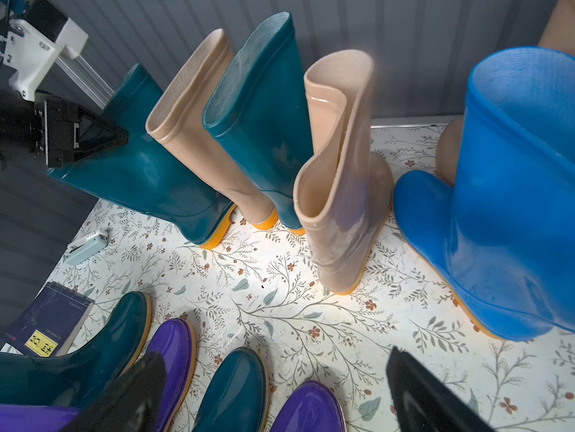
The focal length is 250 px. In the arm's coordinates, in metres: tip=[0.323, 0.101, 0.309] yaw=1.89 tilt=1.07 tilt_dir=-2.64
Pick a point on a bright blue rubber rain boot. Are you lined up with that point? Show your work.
Bright blue rubber rain boot: at (540, 196)
Spot straight below the gripper: (351, 391)
Error right in the image ≈ 0.139 m
Error up in the image ≈ 0.084 m
Image right, in the arm's axes = (cos(yaw), sin(yaw)) = (cos(1.89), sin(1.89)) = (-0.314, 0.949)
Image up, in the arm's axes = (-sin(yaw), cos(yaw)) = (-0.949, -0.314)
Move = error right × image right + error up × image up = 0.139 × (-0.314, 0.949) + 0.084 × (-0.949, -0.314) = (-0.123, 0.106) m
New position = tip + move = (0.323, 0.101) + (-0.123, 0.106) = (0.200, 0.207) m
Length of the move = √((-0.123)² + 0.106²) = 0.162 m
Lined up (within 0.02 m)? 0.162 ≥ 0.02, so no
